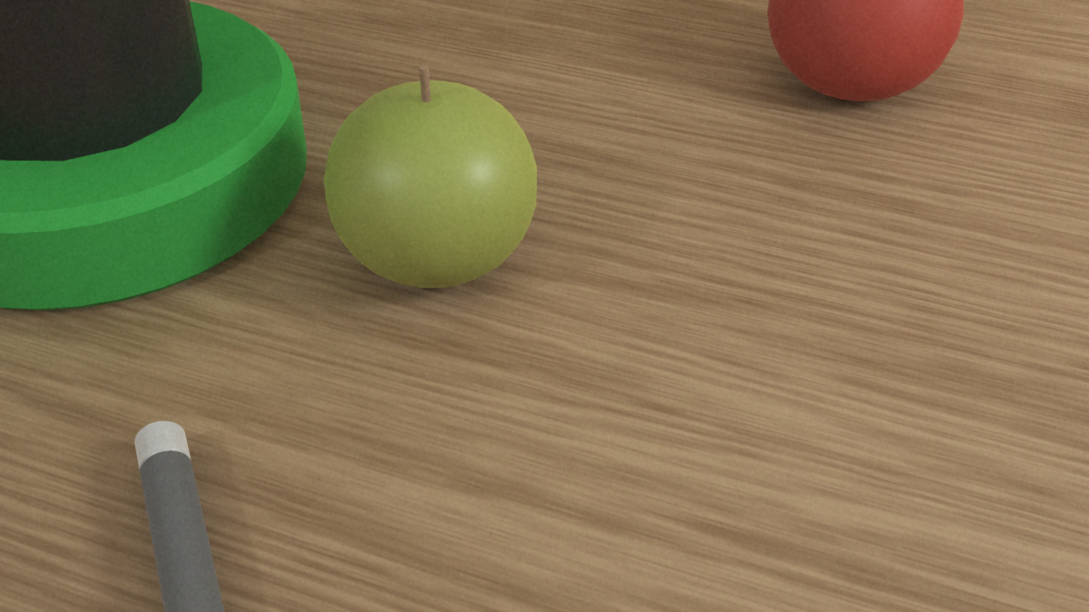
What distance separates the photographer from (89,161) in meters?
0.349

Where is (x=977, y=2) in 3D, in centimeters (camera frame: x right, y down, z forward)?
(17.7, -12.5, 50.2)

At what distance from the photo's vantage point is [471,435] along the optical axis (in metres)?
0.317

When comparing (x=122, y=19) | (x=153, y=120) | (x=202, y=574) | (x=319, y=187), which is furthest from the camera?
(x=319, y=187)

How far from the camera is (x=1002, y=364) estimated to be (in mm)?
338

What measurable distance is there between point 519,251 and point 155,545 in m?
0.145

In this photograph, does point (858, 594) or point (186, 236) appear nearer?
point (858, 594)

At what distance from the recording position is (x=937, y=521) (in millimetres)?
296

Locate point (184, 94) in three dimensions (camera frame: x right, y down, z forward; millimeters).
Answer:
(-108, -64, 368)

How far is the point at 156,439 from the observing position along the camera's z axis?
0.299m

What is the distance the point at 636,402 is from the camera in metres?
0.326

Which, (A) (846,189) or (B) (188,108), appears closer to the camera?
(B) (188,108)

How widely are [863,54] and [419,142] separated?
16.7 centimetres

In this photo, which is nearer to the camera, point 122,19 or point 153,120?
point 122,19

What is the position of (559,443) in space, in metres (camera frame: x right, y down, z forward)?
(0.004, 0.035, 0.315)

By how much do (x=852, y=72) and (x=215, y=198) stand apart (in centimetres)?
21.3

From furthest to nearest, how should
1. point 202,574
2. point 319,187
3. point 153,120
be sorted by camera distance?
point 319,187
point 153,120
point 202,574

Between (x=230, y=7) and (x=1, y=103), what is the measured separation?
0.565 ft

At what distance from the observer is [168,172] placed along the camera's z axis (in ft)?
1.132

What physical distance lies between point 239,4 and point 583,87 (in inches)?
5.97

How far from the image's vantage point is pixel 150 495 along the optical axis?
0.288 metres

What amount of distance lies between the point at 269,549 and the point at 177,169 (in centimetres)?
11.9

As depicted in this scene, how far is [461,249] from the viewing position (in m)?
0.332
